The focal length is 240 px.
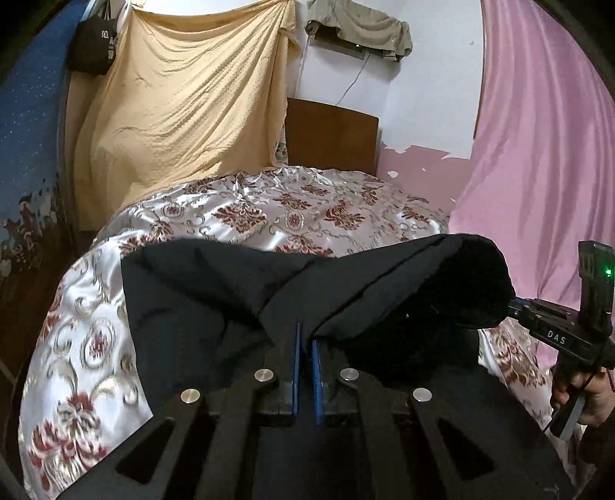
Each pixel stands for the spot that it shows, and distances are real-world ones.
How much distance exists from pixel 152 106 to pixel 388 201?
1.272 m

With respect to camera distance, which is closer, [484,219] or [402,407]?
[402,407]

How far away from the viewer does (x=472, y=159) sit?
716 mm

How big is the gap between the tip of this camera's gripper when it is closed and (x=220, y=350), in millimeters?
73

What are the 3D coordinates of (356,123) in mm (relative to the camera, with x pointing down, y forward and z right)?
(-1049, 1453, 382)

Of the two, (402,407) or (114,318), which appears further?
(114,318)

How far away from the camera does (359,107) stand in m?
1.436

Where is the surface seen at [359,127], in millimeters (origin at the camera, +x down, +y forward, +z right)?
(-1026, 1474, 404)

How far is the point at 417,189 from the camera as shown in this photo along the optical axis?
130.5 cm

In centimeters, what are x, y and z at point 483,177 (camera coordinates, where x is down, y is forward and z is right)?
(-35.1, 67.3, 69.7)

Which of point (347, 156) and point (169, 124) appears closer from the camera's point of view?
point (169, 124)

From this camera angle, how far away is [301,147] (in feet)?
4.732

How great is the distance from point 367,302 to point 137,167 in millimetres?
1082

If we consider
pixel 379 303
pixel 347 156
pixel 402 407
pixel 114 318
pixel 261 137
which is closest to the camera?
pixel 402 407

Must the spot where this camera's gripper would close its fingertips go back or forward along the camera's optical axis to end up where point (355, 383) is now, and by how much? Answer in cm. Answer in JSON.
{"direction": "back", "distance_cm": 6.1}

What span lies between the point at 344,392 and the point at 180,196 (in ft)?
2.526

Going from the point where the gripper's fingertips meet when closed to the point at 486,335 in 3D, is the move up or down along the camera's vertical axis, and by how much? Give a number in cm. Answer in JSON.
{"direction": "down", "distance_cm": 10.9}

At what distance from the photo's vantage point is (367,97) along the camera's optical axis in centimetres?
139.9

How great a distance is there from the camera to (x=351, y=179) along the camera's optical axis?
1.410 m

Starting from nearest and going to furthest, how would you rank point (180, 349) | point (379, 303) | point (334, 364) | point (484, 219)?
point (334, 364)
point (379, 303)
point (180, 349)
point (484, 219)

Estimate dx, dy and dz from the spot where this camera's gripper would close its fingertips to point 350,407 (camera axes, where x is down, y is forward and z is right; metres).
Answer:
(0.008, -0.068, 0.015)

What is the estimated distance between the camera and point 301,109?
1.317 meters

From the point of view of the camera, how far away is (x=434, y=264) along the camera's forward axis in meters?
0.118

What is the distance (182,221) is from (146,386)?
0.498 metres

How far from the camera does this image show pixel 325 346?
9.6cm

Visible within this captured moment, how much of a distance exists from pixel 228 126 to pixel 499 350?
130.9 centimetres

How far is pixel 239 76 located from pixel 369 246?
3.715ft
